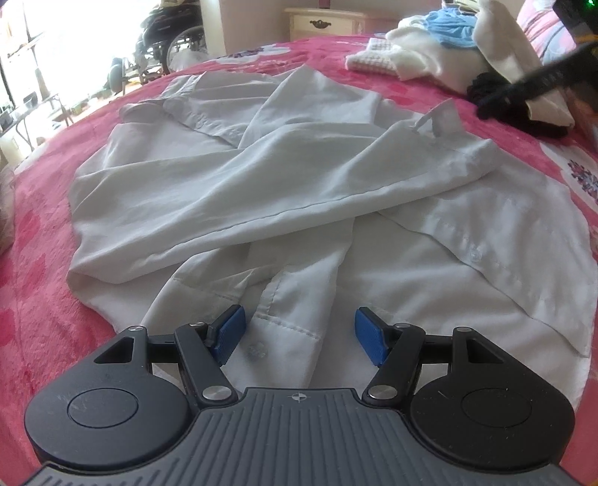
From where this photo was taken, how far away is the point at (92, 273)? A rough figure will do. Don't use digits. seventeen centimetres
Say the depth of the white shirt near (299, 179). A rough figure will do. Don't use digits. twenty-three centimetres
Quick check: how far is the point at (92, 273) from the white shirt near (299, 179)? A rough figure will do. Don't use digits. eighteen centimetres
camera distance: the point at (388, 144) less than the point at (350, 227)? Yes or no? no
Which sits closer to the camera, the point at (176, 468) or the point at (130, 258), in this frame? the point at (176, 468)
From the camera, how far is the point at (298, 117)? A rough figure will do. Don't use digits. thirty centimetres
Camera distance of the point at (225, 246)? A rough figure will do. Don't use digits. eighteen centimetres
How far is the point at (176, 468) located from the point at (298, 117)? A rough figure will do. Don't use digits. thirty-three centimetres
